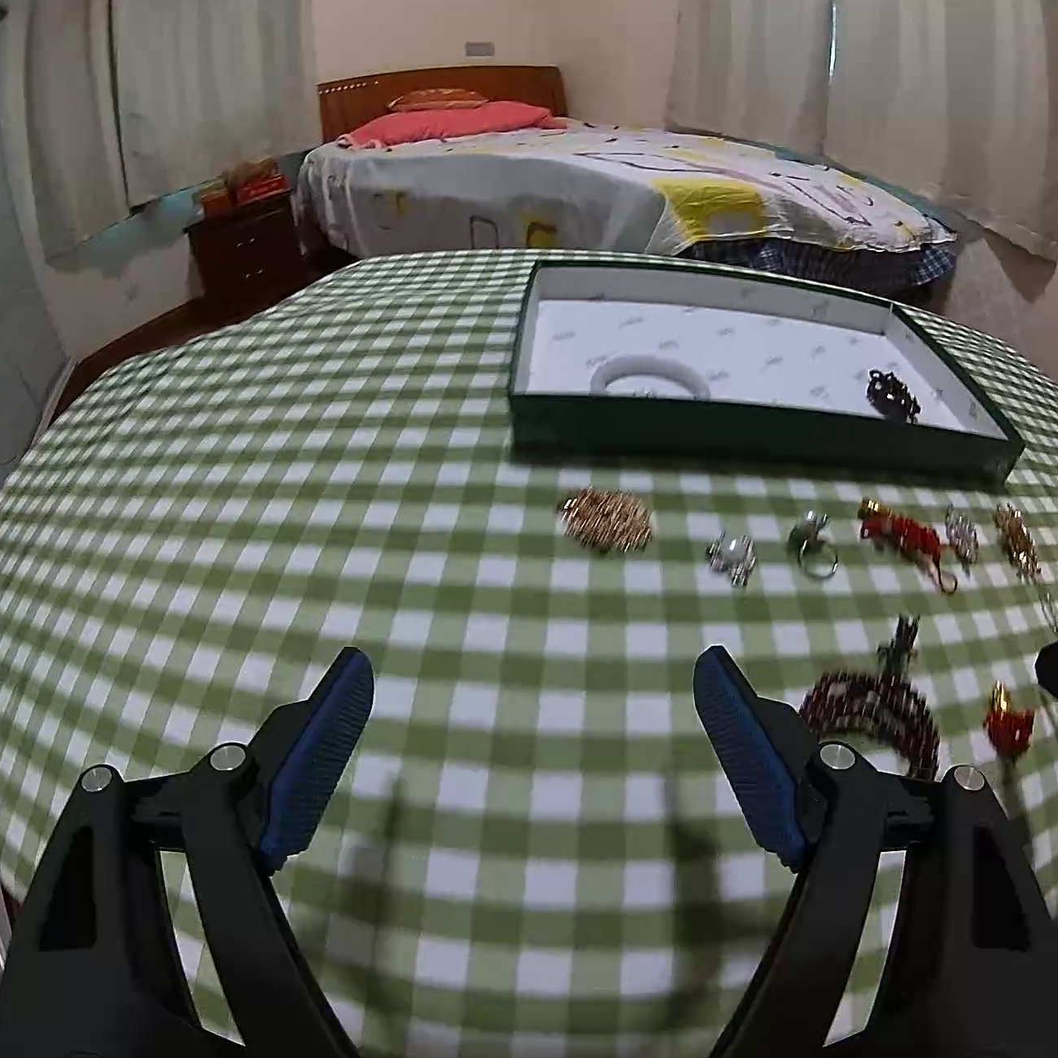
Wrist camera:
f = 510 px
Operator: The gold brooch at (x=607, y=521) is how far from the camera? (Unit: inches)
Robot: It's 8.4 inches away.
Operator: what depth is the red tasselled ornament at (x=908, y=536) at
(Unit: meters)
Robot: Roughly 0.190 meters.
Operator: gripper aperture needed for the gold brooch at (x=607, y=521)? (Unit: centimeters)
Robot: Probably around 4.0 centimeters.
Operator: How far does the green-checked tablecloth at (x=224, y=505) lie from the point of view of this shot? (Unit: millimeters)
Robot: That's 230 millimeters.
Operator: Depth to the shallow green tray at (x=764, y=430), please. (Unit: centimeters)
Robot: Roughly 22.4 centimeters.
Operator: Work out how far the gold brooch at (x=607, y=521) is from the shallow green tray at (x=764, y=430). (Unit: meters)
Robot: Approximately 0.093 meters.
